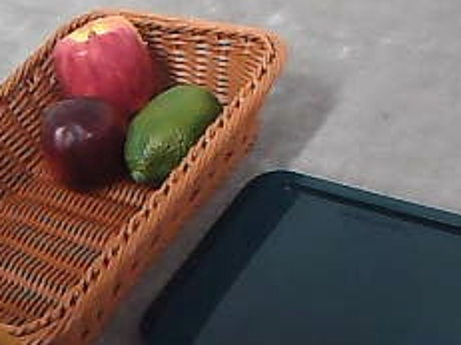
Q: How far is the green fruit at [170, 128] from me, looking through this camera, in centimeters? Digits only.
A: 58.0
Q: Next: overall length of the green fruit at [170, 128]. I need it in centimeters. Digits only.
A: 7.6
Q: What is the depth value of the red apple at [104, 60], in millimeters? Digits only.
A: 623
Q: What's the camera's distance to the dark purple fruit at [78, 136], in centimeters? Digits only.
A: 59.0
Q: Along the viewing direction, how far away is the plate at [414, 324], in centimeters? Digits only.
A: 49.6
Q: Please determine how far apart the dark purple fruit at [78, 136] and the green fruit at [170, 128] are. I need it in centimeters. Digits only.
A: 6.2
